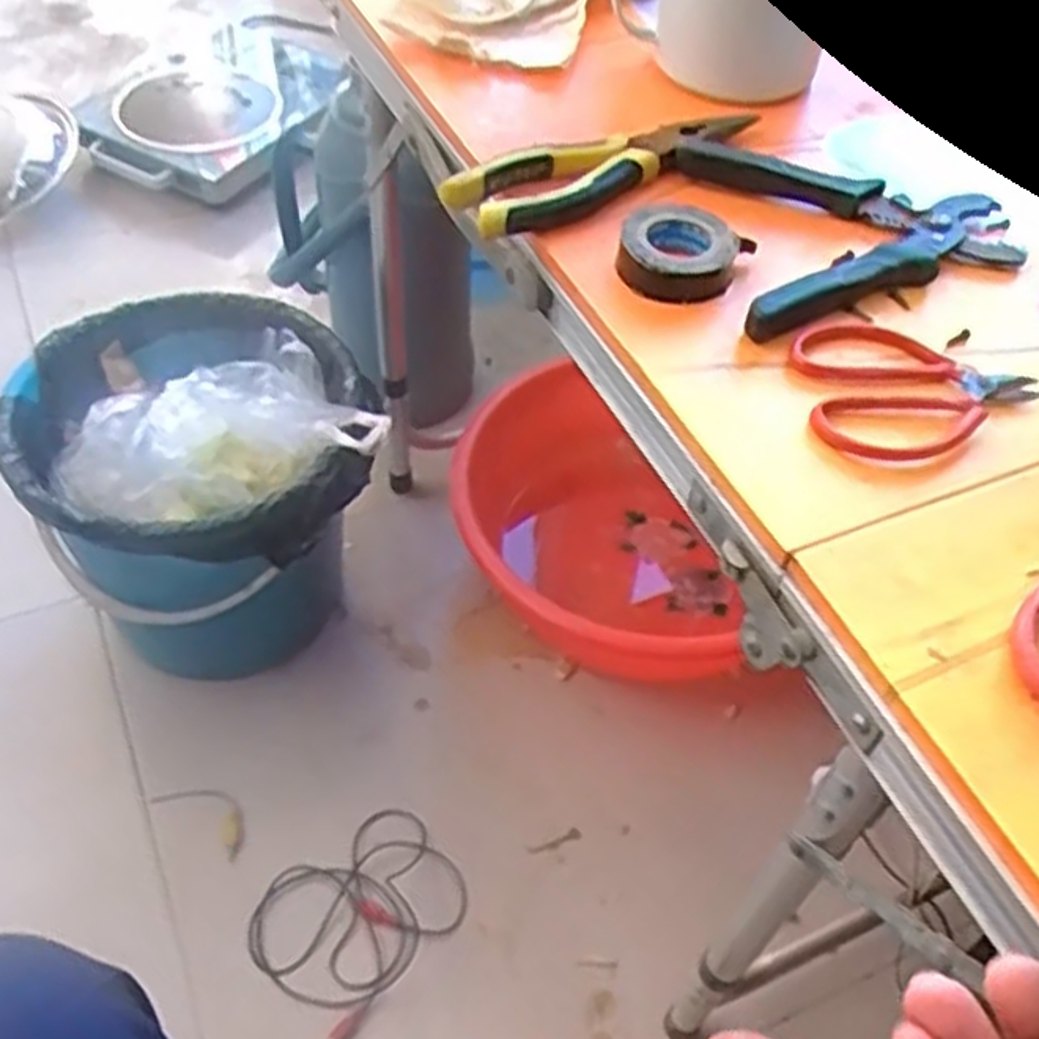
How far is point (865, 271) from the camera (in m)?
0.505
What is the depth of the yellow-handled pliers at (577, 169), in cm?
53.5
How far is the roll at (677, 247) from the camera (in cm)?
49.4
